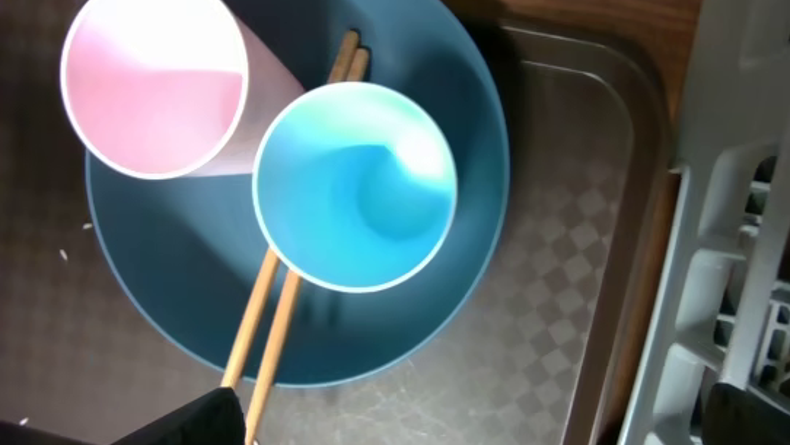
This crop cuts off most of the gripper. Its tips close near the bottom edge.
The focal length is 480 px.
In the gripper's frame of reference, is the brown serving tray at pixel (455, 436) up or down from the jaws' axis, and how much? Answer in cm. Go 13 cm down.
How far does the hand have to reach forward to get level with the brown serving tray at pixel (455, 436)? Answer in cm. Still 13 cm.
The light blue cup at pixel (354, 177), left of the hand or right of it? Left, judging by the image.
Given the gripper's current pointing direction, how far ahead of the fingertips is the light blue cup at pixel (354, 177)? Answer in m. 0.17 m in the pointing direction.
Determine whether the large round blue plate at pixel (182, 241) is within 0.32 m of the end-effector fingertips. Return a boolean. True
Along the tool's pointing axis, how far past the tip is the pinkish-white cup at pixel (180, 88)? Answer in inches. The pinkish-white cup at pixel (180, 88): 6 in.
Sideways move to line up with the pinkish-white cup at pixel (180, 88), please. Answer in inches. Maybe 5 in left.
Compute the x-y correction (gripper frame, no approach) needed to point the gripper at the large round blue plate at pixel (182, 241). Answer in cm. Shift 15 cm left and 3 cm down.
